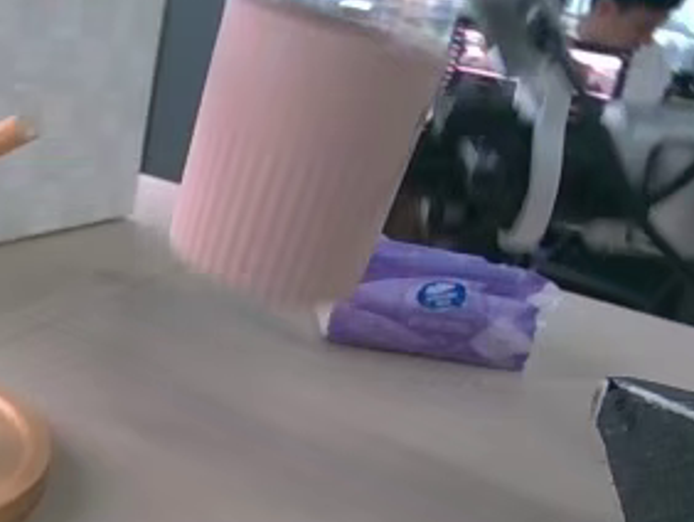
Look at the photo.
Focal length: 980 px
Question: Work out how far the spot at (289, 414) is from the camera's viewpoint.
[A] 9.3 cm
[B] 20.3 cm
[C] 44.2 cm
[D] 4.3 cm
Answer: C

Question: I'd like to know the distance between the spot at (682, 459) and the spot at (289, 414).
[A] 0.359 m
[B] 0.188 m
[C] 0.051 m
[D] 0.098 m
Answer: A

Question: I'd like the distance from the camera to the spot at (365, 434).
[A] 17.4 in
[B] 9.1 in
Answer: A

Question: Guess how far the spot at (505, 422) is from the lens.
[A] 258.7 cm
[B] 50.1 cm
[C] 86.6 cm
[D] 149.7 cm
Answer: B

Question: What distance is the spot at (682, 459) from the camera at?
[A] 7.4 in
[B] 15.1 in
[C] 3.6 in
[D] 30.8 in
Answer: C

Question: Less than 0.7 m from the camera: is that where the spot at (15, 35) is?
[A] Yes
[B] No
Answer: A

